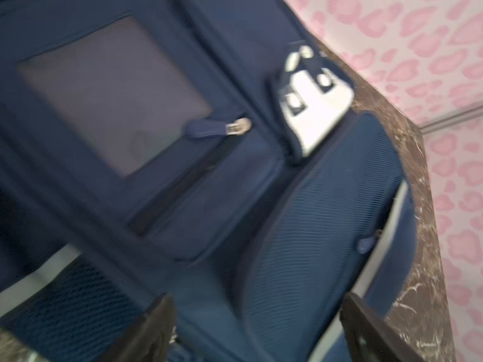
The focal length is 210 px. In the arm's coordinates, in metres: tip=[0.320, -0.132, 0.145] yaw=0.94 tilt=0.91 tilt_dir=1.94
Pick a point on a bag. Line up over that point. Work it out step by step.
Bag: pixel (139, 128)
Going straight down, the gripper lands at: (207, 287)
Offset right in the picture ≈ -0.050 m
Offset up in the picture ≈ 0.097 m
Picture right, in the arm's axes = (cos(yaw), sin(yaw)) = (cos(0.94), sin(0.94)) = (0.590, 0.808)
Picture up, in the arm's axes = (-sin(yaw), cos(yaw)) = (-0.808, 0.590)
Move = offset right × picture right + offset up × picture up = -0.050 × (0.590, 0.808) + 0.097 × (-0.808, 0.590) = (-0.108, 0.017) m
New position = tip + move = (0.320, -0.132) + (-0.108, 0.017) = (0.212, -0.115) m
Length of the move = √((-0.108)² + 0.017²) = 0.109 m
Lined up already (within 0.02 m)? 0.109 ≥ 0.02, so no
